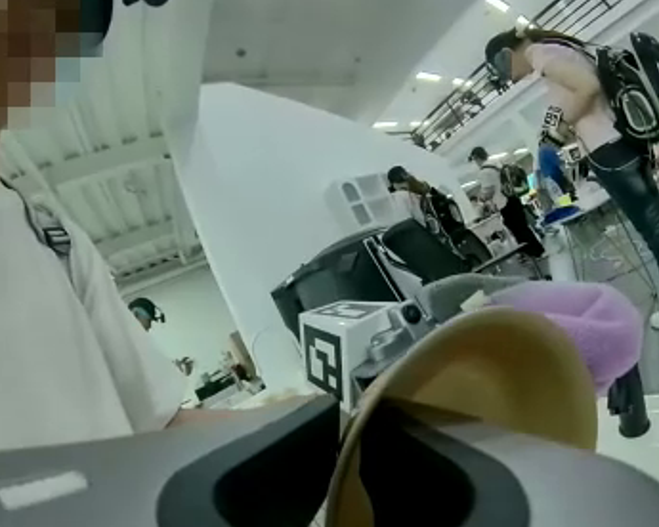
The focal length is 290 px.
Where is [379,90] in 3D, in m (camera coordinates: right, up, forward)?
(1.249, 4.545, 6.799)

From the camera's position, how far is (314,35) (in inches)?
191.17

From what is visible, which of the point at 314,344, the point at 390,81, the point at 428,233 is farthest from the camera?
the point at 390,81

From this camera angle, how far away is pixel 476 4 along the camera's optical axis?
444.3cm

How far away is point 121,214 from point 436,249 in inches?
137.14

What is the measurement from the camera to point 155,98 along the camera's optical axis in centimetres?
177.4

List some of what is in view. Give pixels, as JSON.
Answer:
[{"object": "cloth", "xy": [602, 323]}]

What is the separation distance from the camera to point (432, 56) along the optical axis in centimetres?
592.0

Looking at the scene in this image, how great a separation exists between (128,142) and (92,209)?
45.82 inches

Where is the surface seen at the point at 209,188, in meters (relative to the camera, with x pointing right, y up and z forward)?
(-0.801, 0.494, 1.822)

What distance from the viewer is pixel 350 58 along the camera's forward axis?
5825 millimetres

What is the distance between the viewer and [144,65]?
1.472m

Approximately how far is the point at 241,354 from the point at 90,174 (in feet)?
7.046

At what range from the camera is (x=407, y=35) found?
5.400m

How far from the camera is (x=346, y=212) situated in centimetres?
312.4

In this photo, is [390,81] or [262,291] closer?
[262,291]

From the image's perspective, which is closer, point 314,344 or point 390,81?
point 314,344

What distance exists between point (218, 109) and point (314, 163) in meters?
1.272
